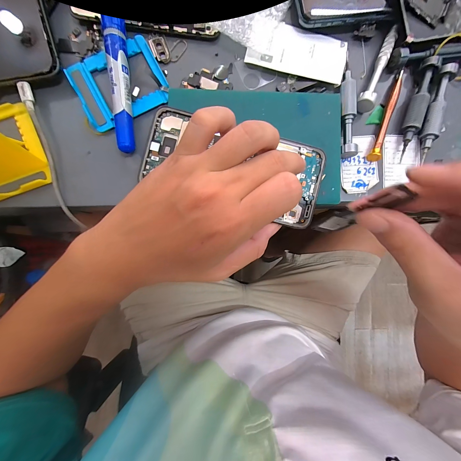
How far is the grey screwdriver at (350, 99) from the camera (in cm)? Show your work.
Edge pixels: (347, 53), (348, 158)
Real span across the view ≈ 10.6 cm
Apparent span = √((348 - 347)² + (158 - 53)²) = 105 px
Focal length ≈ 210 px
Depth = focal length × real span / apparent span = 210 × 10.6 / 105 = 21.2 cm
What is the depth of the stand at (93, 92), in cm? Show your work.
Edge pixels: (80, 102), (159, 65)
Real span across the view ≈ 8.4 cm
Apparent span = √((159 - 80)² + (102 - 65)²) = 87 px
Depth = focal length × real span / apparent span = 210 × 8.4 / 87 = 20.3 cm
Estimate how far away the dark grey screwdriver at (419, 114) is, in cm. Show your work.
Edge pixels: (433, 55), (400, 163)
Real span across the view ≈ 11.3 cm
Apparent span = √((433 - 400)² + (163 - 55)²) = 113 px
Depth = focal length × real span / apparent span = 210 × 11.3 / 113 = 21.0 cm
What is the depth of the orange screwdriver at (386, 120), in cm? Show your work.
Edge pixels: (403, 70), (370, 162)
Real span across the view ≈ 10.1 cm
Apparent span = √((403 - 370)² + (162 - 70)²) = 98 px
Depth = focal length × real span / apparent span = 210 × 10.1 / 98 = 21.6 cm
